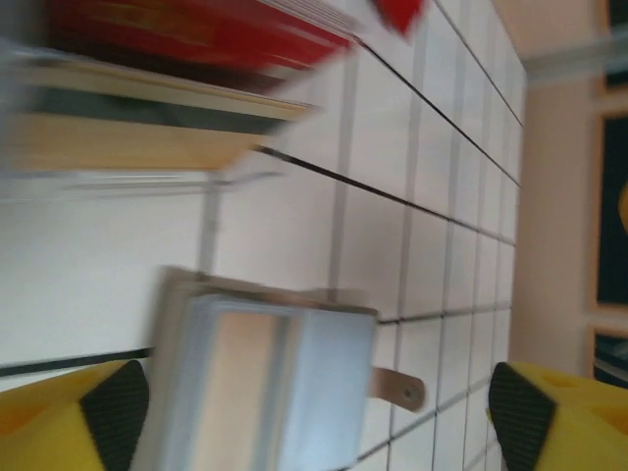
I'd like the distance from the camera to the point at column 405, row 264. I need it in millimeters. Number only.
334
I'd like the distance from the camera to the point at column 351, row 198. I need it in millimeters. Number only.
267
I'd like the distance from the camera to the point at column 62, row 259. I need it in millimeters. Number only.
133
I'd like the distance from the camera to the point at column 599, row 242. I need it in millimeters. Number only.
614
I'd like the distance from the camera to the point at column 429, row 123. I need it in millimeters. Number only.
362
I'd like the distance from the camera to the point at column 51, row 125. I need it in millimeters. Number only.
101
